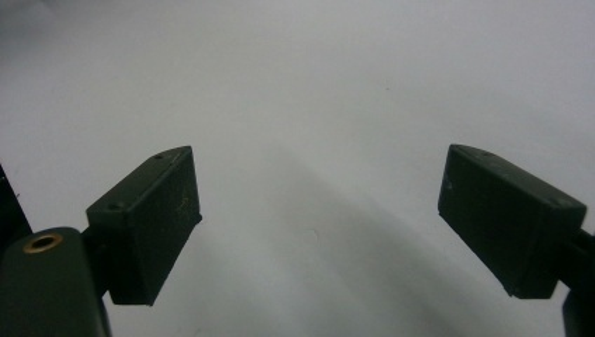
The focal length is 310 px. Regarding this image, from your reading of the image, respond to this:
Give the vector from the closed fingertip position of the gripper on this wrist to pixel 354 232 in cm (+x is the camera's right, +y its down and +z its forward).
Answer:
(1.6, 2.1, 2.0)

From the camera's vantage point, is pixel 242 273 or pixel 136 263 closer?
pixel 136 263

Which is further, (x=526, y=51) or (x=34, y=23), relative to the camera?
(x=34, y=23)

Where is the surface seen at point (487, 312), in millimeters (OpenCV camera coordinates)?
(68, 52, 109)

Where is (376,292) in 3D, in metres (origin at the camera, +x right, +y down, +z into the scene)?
(0.031, 0.049, 0.119)

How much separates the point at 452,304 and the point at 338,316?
0.139ft

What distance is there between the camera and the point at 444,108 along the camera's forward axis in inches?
6.04

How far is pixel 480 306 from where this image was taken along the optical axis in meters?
0.110

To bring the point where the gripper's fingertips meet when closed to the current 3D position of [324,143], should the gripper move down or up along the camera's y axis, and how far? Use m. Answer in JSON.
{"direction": "up", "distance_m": 0.019}

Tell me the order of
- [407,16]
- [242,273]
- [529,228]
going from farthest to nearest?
[407,16] > [242,273] > [529,228]

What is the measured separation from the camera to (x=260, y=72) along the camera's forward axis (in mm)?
191

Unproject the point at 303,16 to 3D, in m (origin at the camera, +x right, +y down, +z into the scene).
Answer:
(0.005, -0.105, 0.209)

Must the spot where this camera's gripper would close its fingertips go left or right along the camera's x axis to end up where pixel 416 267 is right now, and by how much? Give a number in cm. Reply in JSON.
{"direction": "right", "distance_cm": 3.8}

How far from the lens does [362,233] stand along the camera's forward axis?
0.430ft

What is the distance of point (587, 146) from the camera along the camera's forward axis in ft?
0.427

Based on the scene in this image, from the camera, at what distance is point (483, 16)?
17.8cm

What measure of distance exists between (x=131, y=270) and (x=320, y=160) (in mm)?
101

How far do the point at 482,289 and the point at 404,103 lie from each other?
9.3 cm

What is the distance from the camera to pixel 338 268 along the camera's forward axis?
126mm

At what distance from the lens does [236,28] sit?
21.7 centimetres

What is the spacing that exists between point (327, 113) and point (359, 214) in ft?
0.197

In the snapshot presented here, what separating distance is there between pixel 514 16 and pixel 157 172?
20.6 centimetres

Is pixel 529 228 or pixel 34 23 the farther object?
pixel 34 23

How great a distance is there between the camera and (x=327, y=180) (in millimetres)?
147

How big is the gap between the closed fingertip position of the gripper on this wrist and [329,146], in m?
0.048

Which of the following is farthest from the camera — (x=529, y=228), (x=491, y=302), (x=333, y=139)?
(x=333, y=139)

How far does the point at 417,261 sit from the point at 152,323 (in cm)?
11.4
